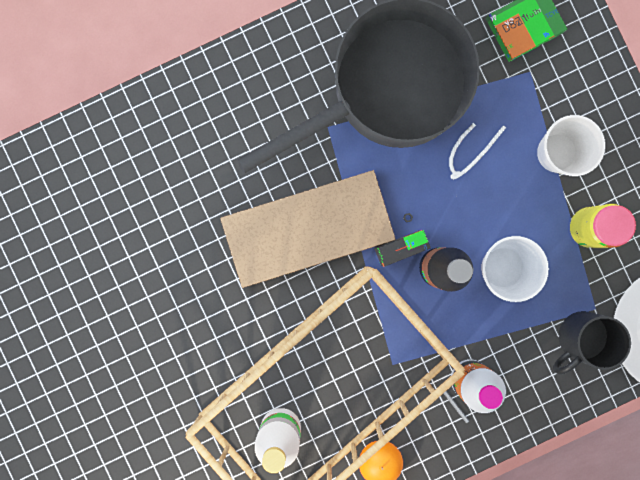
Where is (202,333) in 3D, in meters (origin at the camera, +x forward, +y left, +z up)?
(1.509, 0.175, -0.139)

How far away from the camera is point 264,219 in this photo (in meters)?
1.48

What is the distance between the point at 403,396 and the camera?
1498 millimetres

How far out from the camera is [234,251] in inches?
58.09

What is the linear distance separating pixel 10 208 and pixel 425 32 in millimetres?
672

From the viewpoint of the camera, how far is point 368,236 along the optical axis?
4.841 feet

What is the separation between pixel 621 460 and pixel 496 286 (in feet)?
2.11

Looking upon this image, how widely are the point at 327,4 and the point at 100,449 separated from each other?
745 mm

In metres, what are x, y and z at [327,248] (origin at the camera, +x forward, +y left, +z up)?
(1.475, -0.011, -0.012)

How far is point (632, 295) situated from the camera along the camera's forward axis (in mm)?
1492

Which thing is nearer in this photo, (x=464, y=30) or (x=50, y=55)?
(x=464, y=30)

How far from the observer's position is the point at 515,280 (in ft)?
4.94

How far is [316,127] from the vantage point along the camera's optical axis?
1388 millimetres

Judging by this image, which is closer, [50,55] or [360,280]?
[360,280]

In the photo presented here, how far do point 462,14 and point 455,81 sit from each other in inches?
4.00

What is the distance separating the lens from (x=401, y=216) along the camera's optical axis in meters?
1.51

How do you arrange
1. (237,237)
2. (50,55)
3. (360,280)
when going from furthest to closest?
(50,55)
(237,237)
(360,280)
